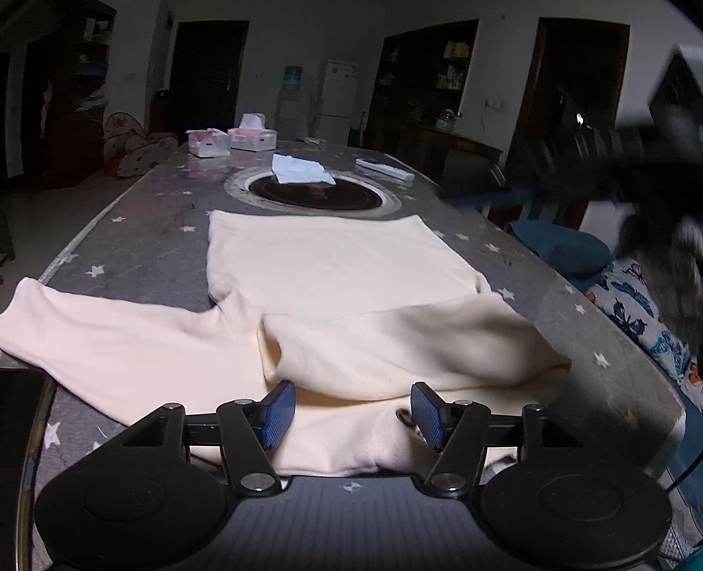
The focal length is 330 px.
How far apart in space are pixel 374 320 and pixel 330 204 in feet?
1.095

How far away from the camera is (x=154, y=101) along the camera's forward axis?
2.996m

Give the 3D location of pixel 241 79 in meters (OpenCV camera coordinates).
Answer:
(-1.624, -3.319, 3.673)

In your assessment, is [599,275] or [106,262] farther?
[599,275]

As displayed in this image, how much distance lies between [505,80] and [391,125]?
1.115 meters

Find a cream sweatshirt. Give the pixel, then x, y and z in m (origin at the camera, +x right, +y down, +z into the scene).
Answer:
(334, 272), at (-0.018, -0.034, 0.305)

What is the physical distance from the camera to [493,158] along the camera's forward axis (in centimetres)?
233.0

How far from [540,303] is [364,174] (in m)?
0.527

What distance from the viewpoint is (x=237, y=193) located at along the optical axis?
0.483 m

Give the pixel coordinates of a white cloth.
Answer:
[299,169]

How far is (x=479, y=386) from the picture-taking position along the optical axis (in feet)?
0.674

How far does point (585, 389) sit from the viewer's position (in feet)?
0.779

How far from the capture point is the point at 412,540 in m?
0.045

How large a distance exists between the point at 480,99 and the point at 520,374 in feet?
10.225

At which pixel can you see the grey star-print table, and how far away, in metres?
(145,229), 0.336 metres

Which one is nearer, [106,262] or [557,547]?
[557,547]

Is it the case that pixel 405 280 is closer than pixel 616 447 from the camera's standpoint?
No

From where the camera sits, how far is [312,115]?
4.177 m

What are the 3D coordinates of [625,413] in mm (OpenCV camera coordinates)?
(257, 99, 217)

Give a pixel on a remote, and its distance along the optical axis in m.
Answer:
(385, 169), 0.765 m

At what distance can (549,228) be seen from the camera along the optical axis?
1.261 m

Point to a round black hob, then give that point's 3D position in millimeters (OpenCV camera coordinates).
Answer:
(314, 193), at (-68, -201, 544)
